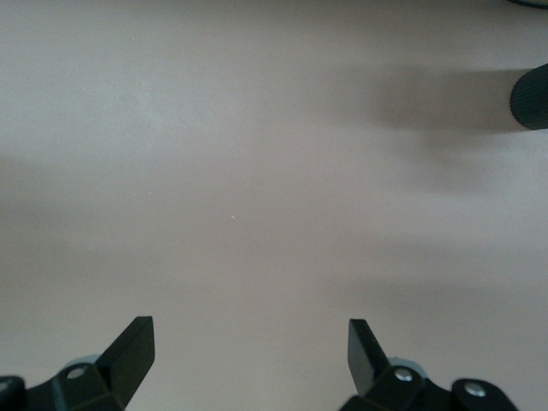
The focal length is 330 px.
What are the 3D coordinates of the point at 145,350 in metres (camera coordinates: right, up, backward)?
(-0.056, -0.062, -0.143)

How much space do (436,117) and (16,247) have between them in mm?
768

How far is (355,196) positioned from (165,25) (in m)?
0.42

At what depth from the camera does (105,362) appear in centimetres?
11.4

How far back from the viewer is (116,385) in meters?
0.12

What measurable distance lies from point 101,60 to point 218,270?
405mm

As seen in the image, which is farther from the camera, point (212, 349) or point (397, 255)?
point (212, 349)

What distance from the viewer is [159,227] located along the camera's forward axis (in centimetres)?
58.1

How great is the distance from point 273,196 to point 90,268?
360 millimetres

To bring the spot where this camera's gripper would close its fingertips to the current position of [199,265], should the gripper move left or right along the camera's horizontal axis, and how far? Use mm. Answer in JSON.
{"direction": "left", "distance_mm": 124}

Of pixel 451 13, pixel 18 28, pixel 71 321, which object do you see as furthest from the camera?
pixel 71 321

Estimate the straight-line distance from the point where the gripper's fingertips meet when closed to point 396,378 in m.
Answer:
0.08

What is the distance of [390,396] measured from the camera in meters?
0.10

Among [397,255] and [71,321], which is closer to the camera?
[397,255]

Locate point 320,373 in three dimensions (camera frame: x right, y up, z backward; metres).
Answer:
(0.082, -0.307, -0.605)

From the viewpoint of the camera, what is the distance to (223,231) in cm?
57.7

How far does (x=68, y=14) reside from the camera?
0.54 metres

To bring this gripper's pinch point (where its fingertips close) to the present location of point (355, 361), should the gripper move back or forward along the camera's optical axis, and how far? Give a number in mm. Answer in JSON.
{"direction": "back", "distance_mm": 28}

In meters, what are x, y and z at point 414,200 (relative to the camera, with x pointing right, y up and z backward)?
(0.232, 0.010, -0.553)

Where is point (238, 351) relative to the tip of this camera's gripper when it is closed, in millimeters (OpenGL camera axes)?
(-59, -206, -443)

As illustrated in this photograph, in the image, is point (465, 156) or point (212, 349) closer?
point (465, 156)

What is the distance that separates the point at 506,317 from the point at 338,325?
0.29 m

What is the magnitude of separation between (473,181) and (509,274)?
0.17 meters

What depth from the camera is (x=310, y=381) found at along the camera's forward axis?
608 millimetres

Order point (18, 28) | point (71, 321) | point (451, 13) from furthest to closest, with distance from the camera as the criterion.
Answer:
point (71, 321), point (18, 28), point (451, 13)

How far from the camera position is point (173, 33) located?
535mm

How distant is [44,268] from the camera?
0.60 metres
